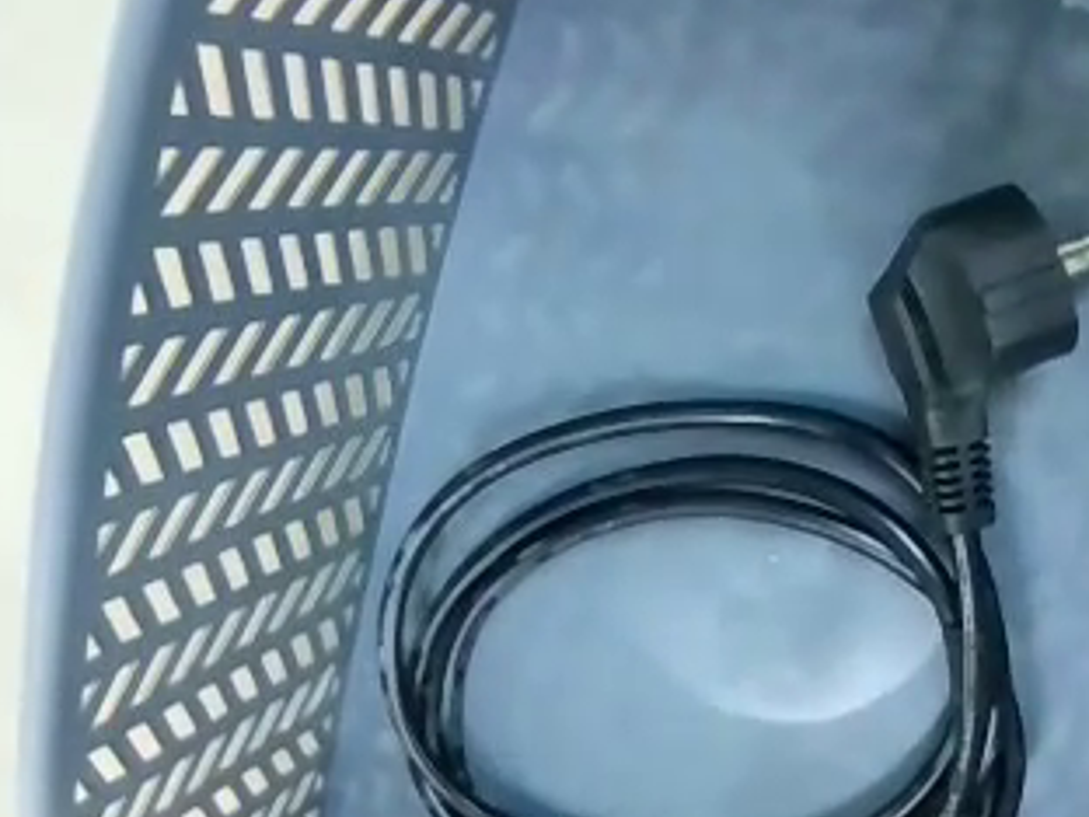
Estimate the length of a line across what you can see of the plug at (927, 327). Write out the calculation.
Actual span ≈ 3.4 cm
Edge pixels: (869, 297), (1021, 375)
Span in the image = √((1021 − 869)² + (375 − 297)²) = 171 px
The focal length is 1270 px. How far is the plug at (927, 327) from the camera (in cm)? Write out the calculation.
Depth = focal length × actual span ÷ span in the image = 1270 × 3.4 ÷ 171 = 25.3 cm
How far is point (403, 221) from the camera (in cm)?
27.6
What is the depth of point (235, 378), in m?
0.24
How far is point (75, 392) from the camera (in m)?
0.20
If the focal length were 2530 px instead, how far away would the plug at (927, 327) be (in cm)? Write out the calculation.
Depth = focal length × actual span ÷ span in the image = 2530 × 3.4 ÷ 171 = 50.3 cm
